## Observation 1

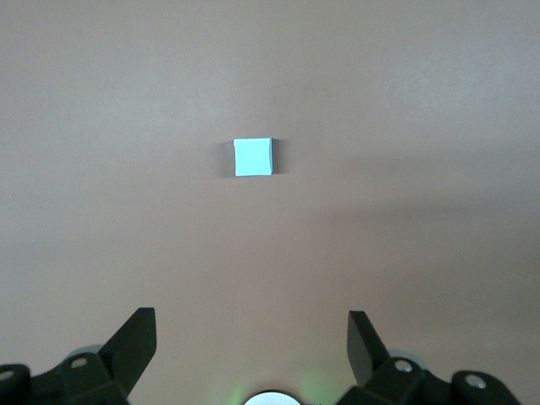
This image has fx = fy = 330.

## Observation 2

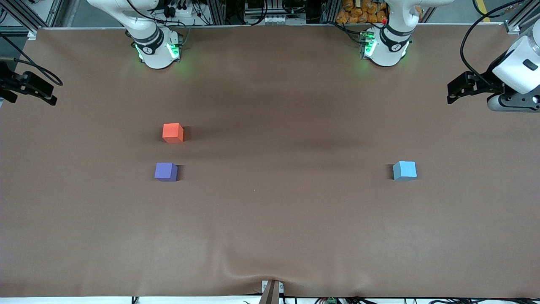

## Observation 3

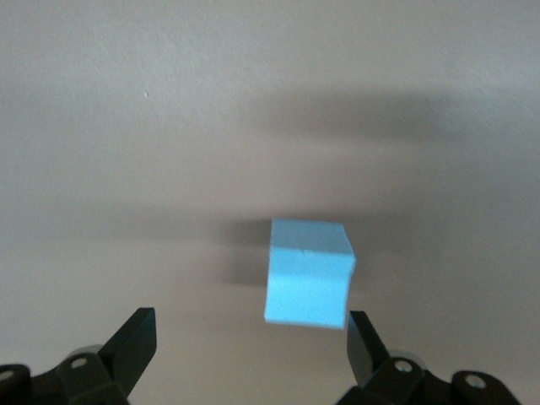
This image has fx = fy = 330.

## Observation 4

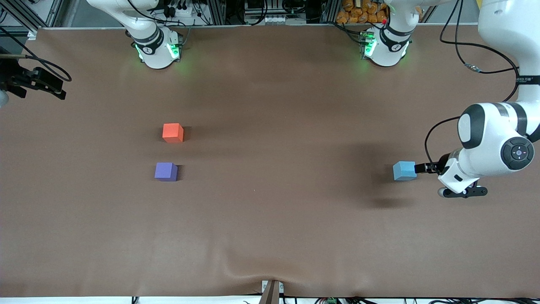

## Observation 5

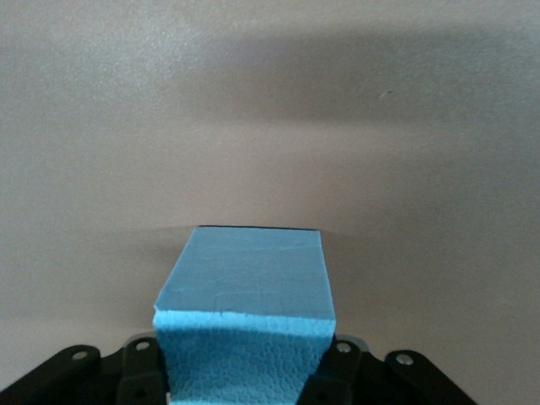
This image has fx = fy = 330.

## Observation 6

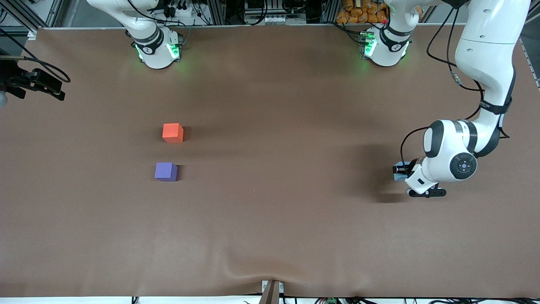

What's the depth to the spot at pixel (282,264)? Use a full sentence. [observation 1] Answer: Measured from the camera, the spot at pixel (282,264) is 63.3 centimeters away.
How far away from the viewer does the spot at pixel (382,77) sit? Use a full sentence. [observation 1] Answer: The distance from the camera to the spot at pixel (382,77) is 55.7 centimeters.
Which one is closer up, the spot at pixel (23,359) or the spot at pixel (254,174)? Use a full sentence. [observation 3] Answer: Of the spot at pixel (23,359) and the spot at pixel (254,174), the camera is closer to the spot at pixel (254,174).
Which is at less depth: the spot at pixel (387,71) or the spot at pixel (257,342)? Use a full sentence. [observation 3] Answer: Comparing the spot at pixel (387,71) with the spot at pixel (257,342), the nearer to the camera is the spot at pixel (387,71).
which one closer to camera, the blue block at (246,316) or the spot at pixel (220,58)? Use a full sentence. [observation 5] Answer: From the camera's viewpoint, the closer of the blue block at (246,316) and the spot at pixel (220,58) is the blue block at (246,316).
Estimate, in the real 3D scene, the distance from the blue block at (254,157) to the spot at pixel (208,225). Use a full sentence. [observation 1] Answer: The Euclidean distance from the blue block at (254,157) to the spot at pixel (208,225) measures 17.6 centimeters.
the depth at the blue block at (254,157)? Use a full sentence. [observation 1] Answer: The distance between the lens and the blue block at (254,157) is 52.7 centimeters.
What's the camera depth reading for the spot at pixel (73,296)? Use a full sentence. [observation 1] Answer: The depth of the spot at pixel (73,296) is 66.1 centimeters.
